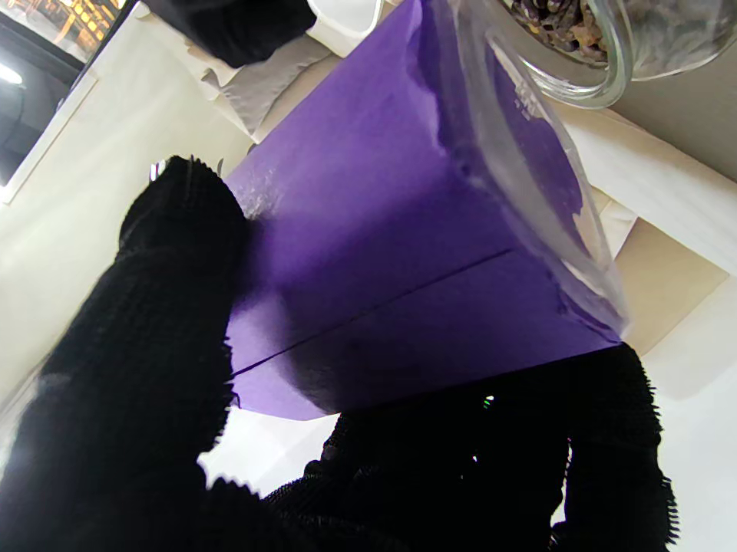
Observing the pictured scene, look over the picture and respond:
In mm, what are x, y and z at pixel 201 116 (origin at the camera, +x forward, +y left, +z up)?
(843, 334, 318)

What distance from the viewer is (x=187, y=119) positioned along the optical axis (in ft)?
2.81

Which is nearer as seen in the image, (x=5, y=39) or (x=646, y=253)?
(x=646, y=253)

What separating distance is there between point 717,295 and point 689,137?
14.5 centimetres

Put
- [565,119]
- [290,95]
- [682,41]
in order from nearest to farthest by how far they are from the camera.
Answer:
[682,41]
[565,119]
[290,95]

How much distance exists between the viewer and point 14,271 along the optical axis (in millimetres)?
932

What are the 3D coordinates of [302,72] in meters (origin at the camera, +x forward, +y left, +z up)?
(0.748, 0.116, 0.356)

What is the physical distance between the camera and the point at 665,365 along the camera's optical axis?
36.7 cm

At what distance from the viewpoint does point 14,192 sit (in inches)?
39.58

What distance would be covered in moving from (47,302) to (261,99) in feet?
1.96

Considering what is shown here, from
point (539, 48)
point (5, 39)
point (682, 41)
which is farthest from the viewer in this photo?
point (5, 39)

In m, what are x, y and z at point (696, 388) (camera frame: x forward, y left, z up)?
(0.352, -0.276, -0.095)

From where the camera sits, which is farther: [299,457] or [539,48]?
[299,457]

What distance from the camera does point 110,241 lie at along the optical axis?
0.82m

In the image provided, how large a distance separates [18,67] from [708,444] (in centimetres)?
437.3

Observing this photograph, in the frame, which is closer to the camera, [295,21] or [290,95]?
[295,21]

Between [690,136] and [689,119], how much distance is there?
22 millimetres

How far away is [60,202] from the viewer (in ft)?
3.06

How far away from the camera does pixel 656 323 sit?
0.38m

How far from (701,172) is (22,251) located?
4.034 ft

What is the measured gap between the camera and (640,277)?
401 mm

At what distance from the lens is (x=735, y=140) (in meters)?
0.34

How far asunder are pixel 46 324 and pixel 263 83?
2.088 ft
